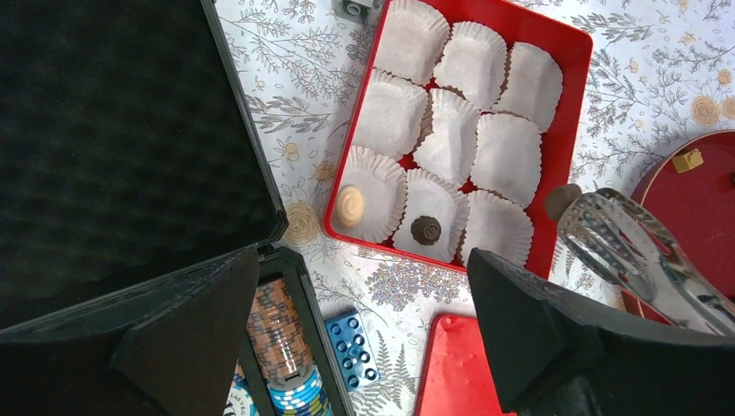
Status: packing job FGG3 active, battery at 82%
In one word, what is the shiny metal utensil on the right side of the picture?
Tongs
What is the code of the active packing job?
FGG3
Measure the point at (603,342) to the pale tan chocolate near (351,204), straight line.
11.2in
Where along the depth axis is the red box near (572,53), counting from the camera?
14.4in
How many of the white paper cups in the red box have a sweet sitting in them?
Two cups
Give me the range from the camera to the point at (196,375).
3.7in
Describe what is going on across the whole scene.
A red box lined with white paper cups sits on a tablecloth with a plant print, and metal tongs at the right hold a brown piece beside it. A large open black case with stacks of round chips lies on the left, with a small blue studded brick nearby. Two dark gripper fingers reach in from the bottom of the view.
